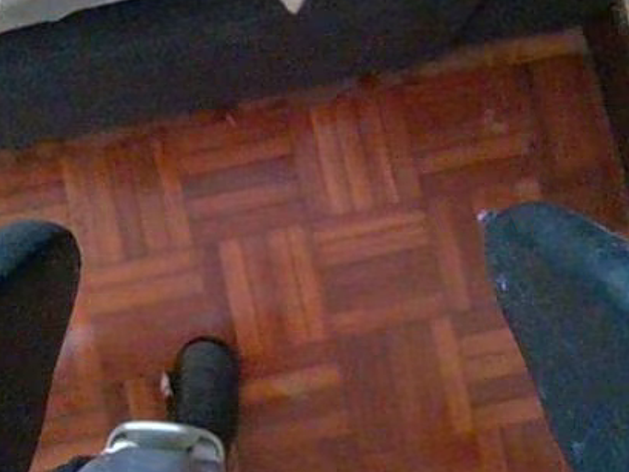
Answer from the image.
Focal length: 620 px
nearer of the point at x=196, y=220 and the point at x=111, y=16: the point at x=111, y=16
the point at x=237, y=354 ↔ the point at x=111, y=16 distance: 39.7 cm
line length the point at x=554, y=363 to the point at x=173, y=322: 62.1 cm
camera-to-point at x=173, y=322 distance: 67.4 cm
